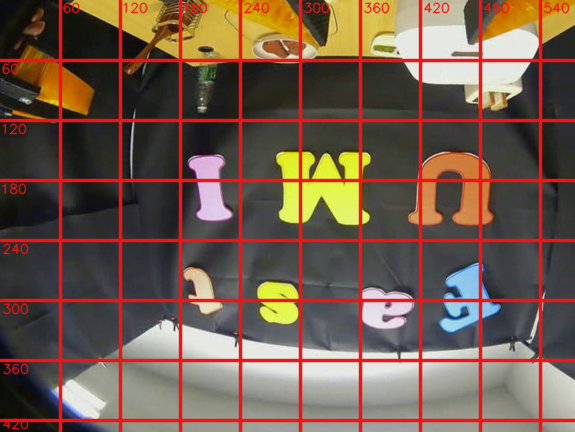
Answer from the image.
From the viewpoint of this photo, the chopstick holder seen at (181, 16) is 428 millimeters away.
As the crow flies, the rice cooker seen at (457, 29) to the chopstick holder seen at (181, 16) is 513 millimeters.
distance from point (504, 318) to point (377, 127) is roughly 1072 millimeters
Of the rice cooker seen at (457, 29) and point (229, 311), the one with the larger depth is point (229, 311).
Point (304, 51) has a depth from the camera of 757 millimeters.
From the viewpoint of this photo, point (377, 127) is 926 millimeters away.
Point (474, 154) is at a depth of 824 millimeters.
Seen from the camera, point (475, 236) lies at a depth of 912 millimeters.
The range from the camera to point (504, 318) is 944 millimeters.
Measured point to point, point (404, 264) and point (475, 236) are 298 millimeters apart.
